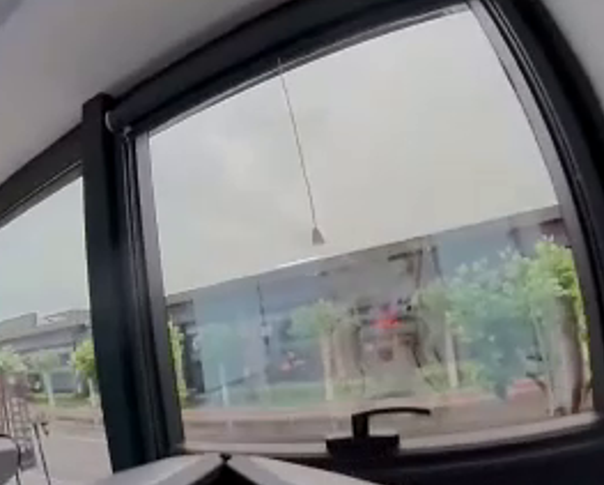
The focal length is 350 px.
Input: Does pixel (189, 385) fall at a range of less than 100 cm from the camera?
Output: Yes
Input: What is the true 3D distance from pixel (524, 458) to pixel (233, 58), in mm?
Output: 819 mm
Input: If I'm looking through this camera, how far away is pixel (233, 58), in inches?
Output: 25.6 in
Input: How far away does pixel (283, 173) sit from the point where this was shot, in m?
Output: 0.631 m
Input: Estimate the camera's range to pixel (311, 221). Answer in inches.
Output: 23.7 in
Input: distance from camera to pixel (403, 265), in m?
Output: 0.550 m
